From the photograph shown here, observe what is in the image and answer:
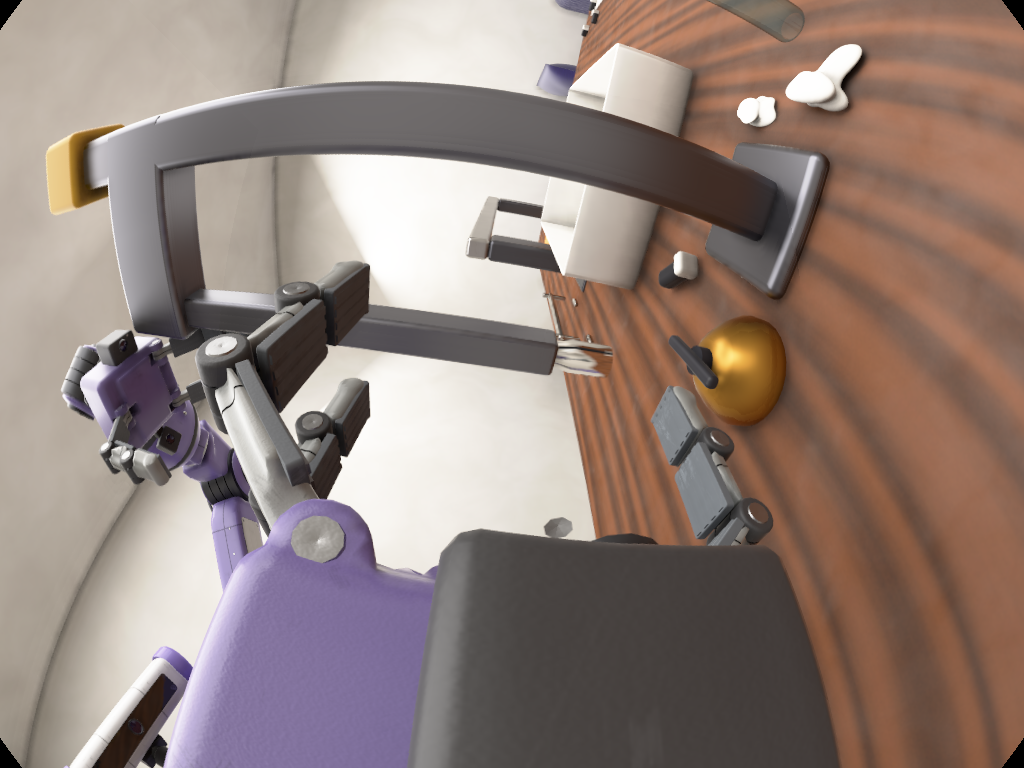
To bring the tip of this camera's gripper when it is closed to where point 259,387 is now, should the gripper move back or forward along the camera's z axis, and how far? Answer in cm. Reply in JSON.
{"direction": "back", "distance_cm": 9.1}

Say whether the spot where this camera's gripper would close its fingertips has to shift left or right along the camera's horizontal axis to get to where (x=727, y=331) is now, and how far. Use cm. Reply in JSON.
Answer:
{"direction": "right", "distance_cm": 12.6}

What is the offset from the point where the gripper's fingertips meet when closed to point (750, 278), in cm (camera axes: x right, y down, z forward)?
(15.1, -6.5, 4.8)

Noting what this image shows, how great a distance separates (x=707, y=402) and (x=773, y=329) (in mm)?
63

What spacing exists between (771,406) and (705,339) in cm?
5.9

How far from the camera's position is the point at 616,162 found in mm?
169

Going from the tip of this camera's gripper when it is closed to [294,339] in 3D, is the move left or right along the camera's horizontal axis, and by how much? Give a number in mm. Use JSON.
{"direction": "left", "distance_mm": 59}

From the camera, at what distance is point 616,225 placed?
0.377 meters

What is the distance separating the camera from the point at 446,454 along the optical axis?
5.688ft

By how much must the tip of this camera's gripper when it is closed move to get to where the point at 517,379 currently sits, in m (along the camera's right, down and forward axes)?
(0.031, -0.025, 2.199)

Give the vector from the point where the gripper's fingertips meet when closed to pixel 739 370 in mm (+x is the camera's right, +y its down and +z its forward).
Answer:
(126, -4, 32)

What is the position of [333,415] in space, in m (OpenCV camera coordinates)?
(-0.070, 0.012, 0.135)

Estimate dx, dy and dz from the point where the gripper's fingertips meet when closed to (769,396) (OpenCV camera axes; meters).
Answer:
(0.145, 0.011, 0.026)

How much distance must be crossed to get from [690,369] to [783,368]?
0.059m

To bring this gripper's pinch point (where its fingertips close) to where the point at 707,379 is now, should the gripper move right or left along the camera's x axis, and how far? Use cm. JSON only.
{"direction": "right", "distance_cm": 10.2}

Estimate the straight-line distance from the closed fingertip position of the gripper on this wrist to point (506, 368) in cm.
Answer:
10.2

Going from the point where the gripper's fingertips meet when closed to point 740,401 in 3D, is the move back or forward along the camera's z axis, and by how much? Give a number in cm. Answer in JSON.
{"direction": "forward", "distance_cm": 3.6}

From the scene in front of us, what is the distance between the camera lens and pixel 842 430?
5.16 inches

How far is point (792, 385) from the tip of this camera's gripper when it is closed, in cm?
15.7

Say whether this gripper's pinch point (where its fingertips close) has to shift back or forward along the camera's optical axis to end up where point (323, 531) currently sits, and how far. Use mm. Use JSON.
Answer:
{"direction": "back", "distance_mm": 111}
